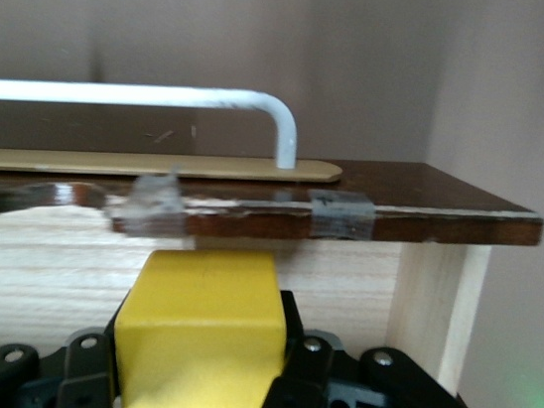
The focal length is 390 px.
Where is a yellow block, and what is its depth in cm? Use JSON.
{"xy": [200, 324], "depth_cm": 11.3}
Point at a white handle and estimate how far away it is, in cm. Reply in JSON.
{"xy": [71, 92], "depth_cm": 15.7}
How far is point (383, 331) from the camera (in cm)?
21.6
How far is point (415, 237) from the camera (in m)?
0.128
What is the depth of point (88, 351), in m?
0.111
